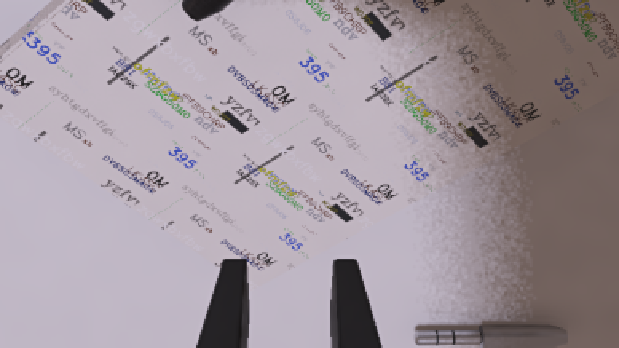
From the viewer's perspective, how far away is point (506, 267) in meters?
0.32

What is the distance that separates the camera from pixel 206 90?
0.23 m

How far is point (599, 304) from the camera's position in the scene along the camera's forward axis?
1.109 feet

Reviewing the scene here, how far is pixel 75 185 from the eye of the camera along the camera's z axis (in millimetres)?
278

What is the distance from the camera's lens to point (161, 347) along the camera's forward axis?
0.35 metres

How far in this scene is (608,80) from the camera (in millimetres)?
237

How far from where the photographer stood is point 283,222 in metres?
0.28

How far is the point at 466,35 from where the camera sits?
0.734 feet

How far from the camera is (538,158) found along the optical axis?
0.28 m
